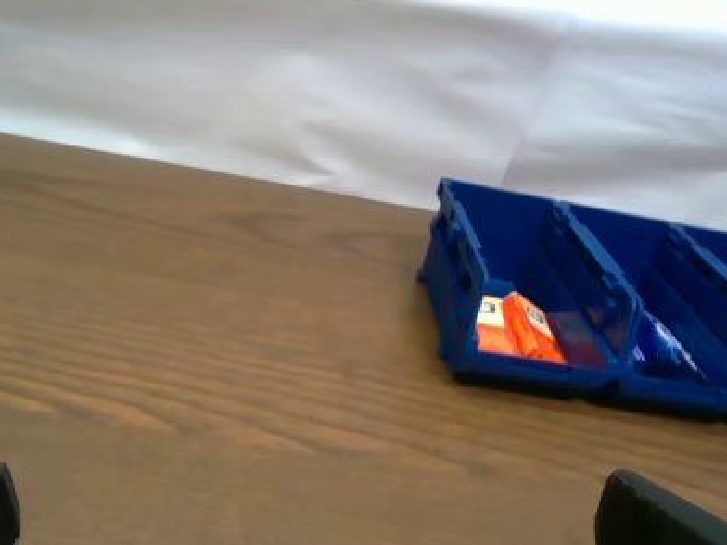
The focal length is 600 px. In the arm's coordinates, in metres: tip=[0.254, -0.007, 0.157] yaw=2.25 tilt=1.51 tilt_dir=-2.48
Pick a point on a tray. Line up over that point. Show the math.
Tray: pixel (586, 264)
Spot straight below the gripper: below the picture
Offset right in the picture ≈ 0.202 m
Offset up in the picture ≈ 0.311 m
Picture right, in the arm's axes = (cos(yaw), sin(yaw)) = (cos(2.25), sin(2.25)) = (-0.628, 0.778)
Picture up, in the arm's axes = (-sin(yaw), cos(yaw)) = (-0.778, -0.628)
Move = offset right × picture right + offset up × picture up = 0.202 × (-0.628, 0.778) + 0.311 × (-0.778, -0.628) = (-0.369, -0.038) m
Goal = tip + move = (0.254, -0.007) + (-0.369, -0.038) = (-0.115, -0.045) m
Length of the move = √((-0.369)² + (-0.038)²) = 0.371 m
Lined up before the move (within 0.02 m)? 0.371 ≥ 0.02, so no
